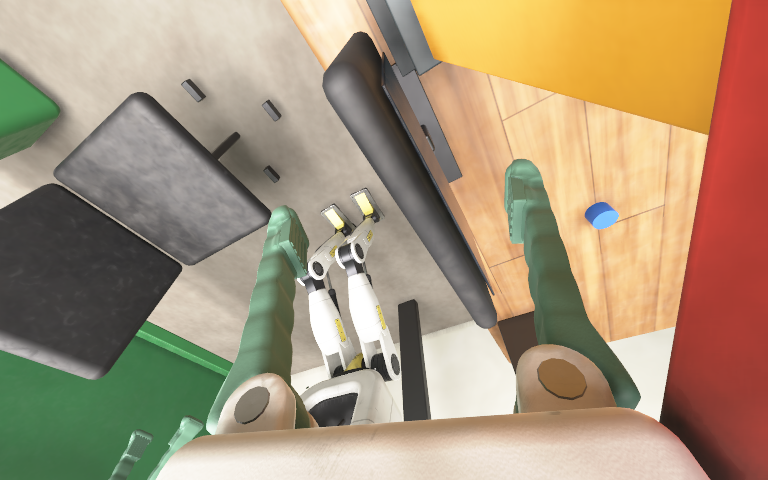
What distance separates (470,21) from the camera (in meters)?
0.132

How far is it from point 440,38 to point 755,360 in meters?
0.211

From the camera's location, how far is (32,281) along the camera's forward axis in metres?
0.745

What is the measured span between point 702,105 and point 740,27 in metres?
0.062

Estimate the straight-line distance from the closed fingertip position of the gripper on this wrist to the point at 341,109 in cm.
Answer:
7.5

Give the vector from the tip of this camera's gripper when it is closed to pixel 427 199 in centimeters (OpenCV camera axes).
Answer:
(2.7, -1.3, 6.0)

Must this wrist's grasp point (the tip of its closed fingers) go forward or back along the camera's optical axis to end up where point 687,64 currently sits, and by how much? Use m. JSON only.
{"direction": "back", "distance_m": 0.120}

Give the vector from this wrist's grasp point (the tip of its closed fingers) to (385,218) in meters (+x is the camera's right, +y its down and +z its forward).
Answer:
(0.000, -0.105, 1.468)

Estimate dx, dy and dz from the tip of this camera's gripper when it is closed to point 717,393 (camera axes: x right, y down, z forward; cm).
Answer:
(3.5, 4.1, -13.8)

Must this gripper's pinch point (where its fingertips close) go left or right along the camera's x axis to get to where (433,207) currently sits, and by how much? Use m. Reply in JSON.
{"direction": "right", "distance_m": 0.034}

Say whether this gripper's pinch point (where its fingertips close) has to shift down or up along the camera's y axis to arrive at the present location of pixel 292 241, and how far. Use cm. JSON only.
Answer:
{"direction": "down", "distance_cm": 2.2}

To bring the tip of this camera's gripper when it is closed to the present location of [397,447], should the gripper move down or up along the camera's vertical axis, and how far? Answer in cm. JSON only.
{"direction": "down", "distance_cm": 5.8}

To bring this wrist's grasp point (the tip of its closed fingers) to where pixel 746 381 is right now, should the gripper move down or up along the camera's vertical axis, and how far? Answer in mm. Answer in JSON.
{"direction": "down", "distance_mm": 36}

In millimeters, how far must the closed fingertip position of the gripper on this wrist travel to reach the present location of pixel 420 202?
61

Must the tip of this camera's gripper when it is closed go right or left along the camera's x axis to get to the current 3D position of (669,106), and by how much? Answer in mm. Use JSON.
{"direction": "right", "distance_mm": 55}

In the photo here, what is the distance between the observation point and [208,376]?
1.795 meters

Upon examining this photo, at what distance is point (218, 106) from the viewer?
1238 mm

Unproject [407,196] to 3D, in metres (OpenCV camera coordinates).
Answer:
(0.019, -0.035, 0.226)

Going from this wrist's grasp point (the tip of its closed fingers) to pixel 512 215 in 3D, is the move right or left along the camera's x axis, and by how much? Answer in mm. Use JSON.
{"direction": "right", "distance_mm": 52}
